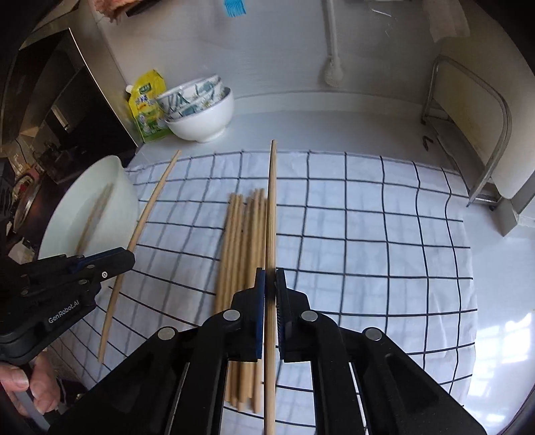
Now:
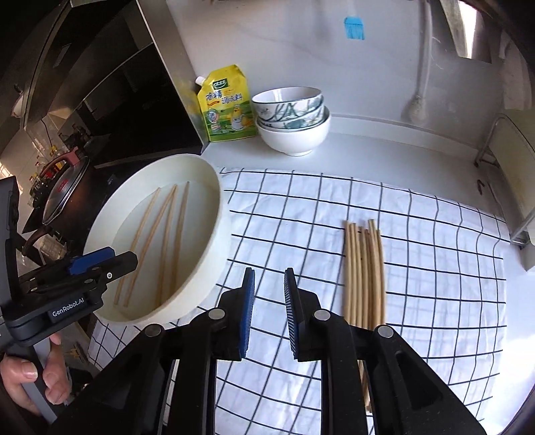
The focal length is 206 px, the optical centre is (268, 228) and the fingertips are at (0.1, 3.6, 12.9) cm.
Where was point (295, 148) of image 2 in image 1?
[198, 134]
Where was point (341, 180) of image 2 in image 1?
[232, 155]
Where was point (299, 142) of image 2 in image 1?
[198, 127]
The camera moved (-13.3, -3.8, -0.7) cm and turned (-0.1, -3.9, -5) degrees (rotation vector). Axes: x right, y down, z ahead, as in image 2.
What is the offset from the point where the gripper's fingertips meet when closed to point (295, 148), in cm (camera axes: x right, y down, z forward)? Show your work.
In image 1: (198, 134)
Lens distortion: too large to triangulate
Estimated depth ≈ 33.1 cm
Right of the camera ≈ 4.5 cm
Down from the camera ≈ -13.7 cm
Offset = (right, down, depth) - fingertips = (4.5, -13.7, 33.1) - (0.1, 3.6, 12.9) = (4.4, -17.3, 20.2) cm
If I closed now, would that point be between the fingertips? no
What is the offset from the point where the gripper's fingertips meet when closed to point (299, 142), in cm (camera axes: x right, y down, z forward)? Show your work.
In image 1: (198, 127)
Lens distortion: too large to triangulate
Estimated depth ≈ 31.4 cm
Right of the camera ≈ 5.0 cm
Down from the camera ≈ -14.2 cm
Offset = (right, down, depth) - fingertips = (5.0, -14.2, 31.4) - (0.1, 3.6, 12.9) = (4.9, -17.8, 18.5) cm
If I closed now, would that point be between the fingertips? no
